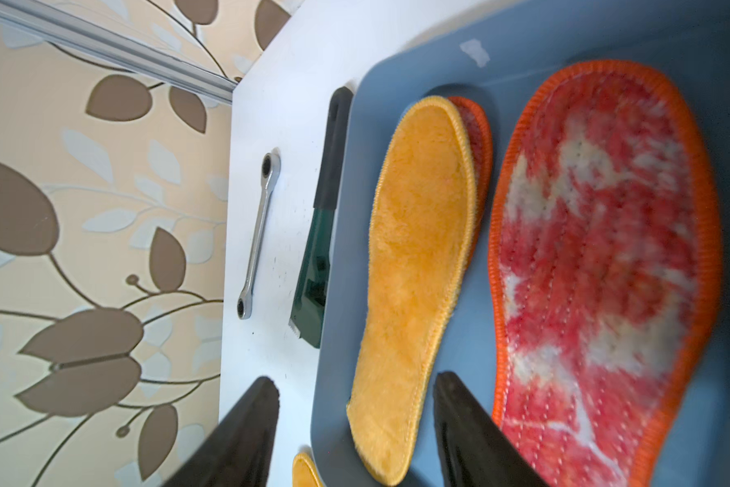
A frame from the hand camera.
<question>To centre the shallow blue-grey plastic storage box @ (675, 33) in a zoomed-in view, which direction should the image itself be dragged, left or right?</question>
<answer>Left</answer>
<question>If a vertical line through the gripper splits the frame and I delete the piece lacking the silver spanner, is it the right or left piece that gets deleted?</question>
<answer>Right</answer>
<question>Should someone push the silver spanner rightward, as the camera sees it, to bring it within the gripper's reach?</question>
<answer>Yes</answer>
